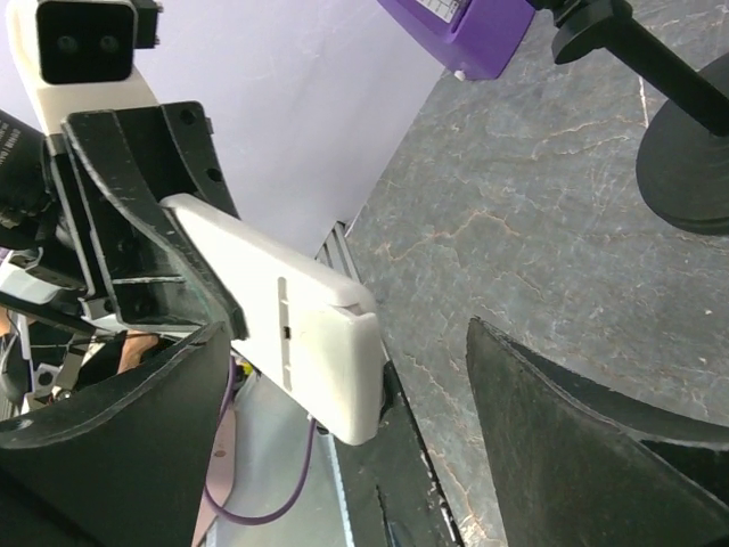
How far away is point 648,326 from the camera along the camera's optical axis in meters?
0.29

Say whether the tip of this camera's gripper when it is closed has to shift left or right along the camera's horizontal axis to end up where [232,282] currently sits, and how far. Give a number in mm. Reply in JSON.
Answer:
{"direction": "left", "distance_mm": 45}

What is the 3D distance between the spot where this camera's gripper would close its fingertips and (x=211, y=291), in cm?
6.9

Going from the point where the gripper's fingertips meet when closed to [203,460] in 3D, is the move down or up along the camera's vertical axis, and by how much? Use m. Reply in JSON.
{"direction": "down", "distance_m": 0.030}

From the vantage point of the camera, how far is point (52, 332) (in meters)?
0.76

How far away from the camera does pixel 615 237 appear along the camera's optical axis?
0.33 m

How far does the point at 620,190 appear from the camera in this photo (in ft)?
1.12

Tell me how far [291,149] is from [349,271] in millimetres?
209

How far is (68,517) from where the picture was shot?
0.07m

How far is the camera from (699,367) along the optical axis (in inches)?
10.06

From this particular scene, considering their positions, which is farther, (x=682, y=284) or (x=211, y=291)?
(x=682, y=284)

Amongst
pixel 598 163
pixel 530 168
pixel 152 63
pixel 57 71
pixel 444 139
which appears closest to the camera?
pixel 57 71

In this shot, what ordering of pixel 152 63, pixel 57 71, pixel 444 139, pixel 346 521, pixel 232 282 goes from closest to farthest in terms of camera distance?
pixel 232 282, pixel 57 71, pixel 346 521, pixel 444 139, pixel 152 63

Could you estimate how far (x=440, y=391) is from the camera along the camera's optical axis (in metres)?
0.43

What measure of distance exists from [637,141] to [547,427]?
32.3 centimetres

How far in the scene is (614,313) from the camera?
0.31m

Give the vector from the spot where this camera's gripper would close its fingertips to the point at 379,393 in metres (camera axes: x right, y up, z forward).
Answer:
(0.010, -0.019, 0.003)

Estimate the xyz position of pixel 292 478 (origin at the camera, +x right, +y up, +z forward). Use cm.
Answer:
(-9.0, -25.3, 60.5)

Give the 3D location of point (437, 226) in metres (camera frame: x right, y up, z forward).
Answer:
(0.079, 0.051, 0.538)

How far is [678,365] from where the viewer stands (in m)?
0.27

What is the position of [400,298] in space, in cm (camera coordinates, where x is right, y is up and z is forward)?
(3.9, -2.7, 54.8)

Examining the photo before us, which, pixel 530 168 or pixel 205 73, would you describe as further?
pixel 205 73

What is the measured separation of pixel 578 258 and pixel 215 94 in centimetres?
54.7

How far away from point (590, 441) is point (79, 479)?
74 mm

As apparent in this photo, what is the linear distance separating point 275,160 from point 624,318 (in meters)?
0.57

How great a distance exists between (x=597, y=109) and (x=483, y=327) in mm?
328

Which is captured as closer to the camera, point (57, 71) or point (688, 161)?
point (57, 71)
